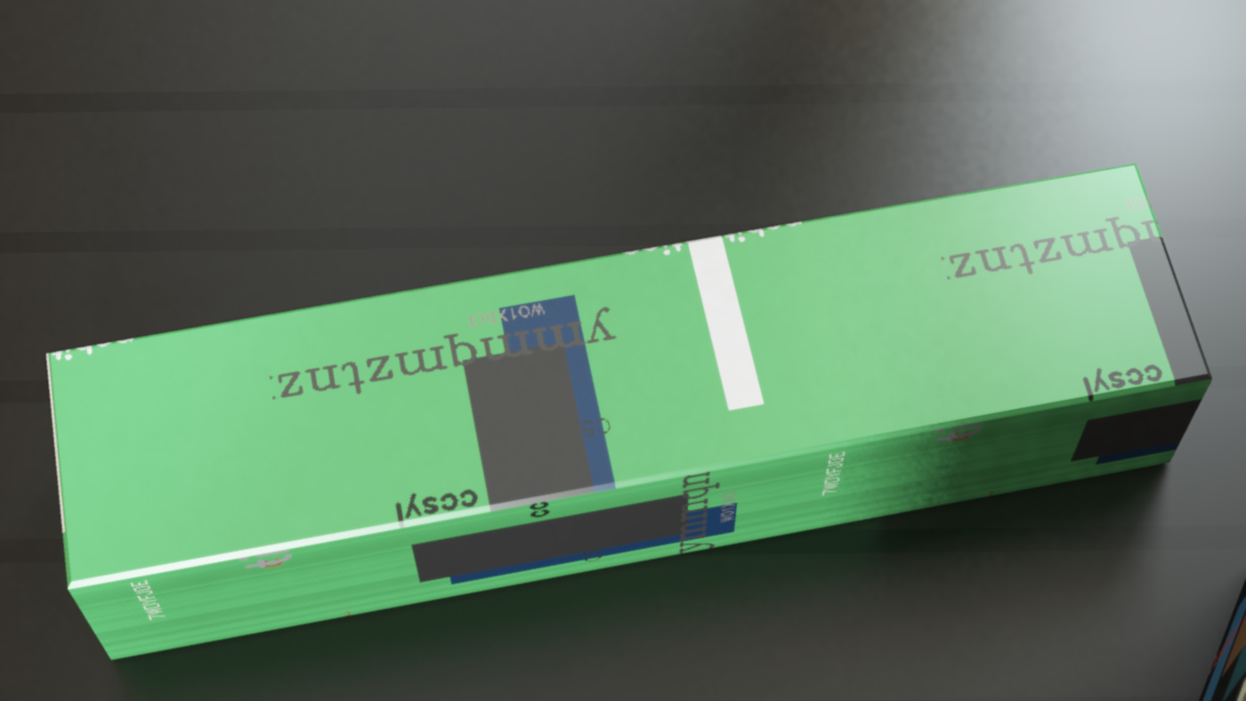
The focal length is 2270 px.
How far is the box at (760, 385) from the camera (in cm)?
38.9
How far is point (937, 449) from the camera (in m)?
0.393
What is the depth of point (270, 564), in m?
0.380
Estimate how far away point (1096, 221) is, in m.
0.403
